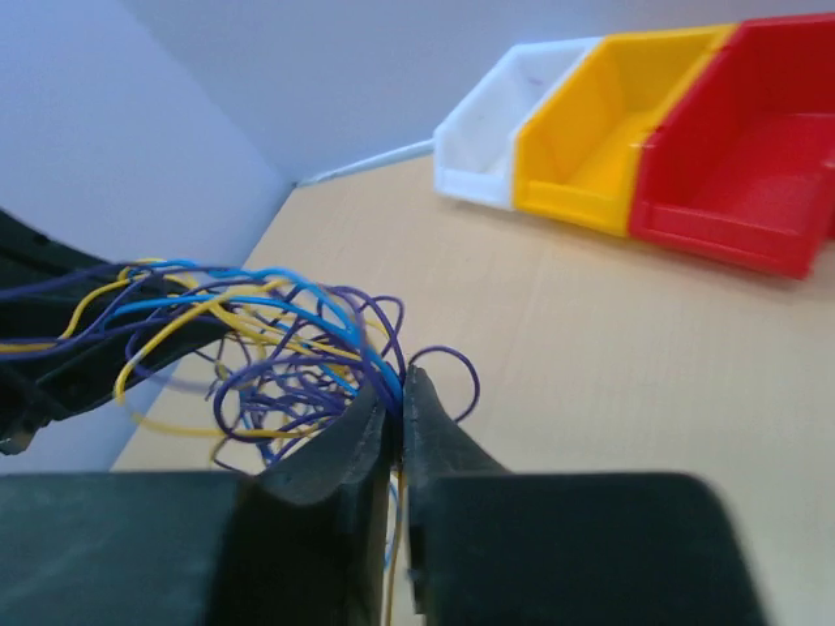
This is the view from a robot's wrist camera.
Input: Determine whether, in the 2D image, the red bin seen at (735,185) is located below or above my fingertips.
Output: The red bin seen at (735,185) appears above the fingertips in the 2D image.
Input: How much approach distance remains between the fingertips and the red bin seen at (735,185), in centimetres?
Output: About 25 centimetres along the axis.
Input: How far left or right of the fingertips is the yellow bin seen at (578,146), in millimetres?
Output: 157 millimetres right.
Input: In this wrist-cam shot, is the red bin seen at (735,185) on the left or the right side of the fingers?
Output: Confirmed: right.
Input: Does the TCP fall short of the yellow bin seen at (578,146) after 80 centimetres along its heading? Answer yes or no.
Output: No.
